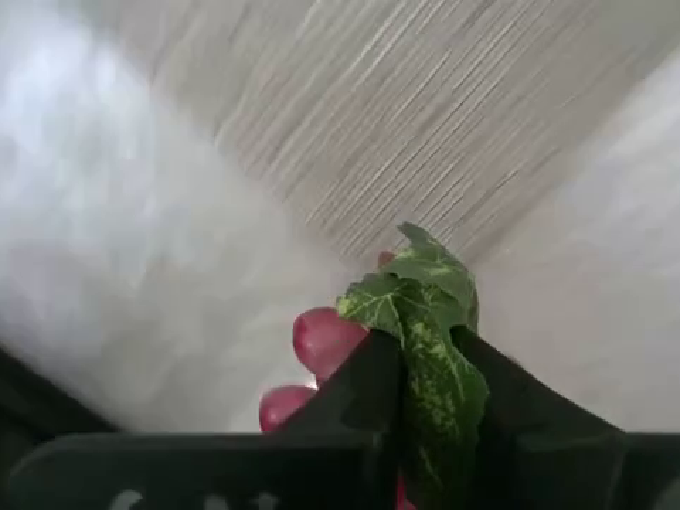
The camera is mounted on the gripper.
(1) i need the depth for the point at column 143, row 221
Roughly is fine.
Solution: 8 inches.
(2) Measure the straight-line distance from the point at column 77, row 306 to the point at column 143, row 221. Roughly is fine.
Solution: 2 inches.
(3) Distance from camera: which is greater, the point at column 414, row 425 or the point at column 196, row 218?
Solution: The point at column 196, row 218.
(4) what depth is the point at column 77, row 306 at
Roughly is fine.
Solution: 8 inches.
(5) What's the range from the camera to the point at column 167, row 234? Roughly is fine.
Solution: 8 inches.
